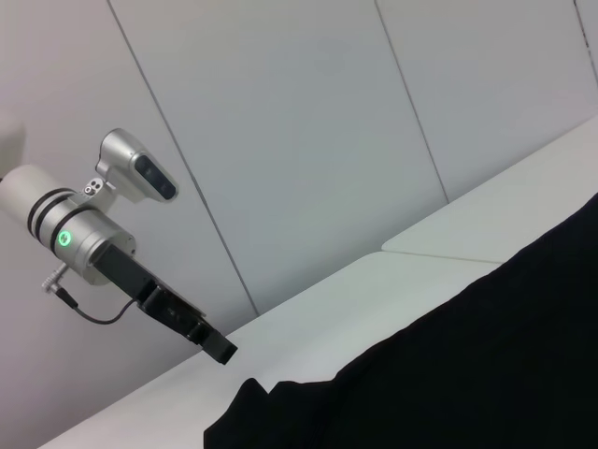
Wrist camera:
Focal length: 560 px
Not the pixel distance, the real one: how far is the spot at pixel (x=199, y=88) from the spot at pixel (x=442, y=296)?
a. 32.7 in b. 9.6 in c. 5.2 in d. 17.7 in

d

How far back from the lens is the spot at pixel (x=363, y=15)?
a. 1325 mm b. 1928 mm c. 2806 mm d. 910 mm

d

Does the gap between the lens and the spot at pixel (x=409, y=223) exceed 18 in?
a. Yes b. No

a

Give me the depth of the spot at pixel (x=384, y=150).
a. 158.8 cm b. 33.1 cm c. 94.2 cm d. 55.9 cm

c

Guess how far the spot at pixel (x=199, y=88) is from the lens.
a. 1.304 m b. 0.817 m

b

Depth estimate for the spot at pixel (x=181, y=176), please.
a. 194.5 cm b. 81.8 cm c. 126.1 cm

b

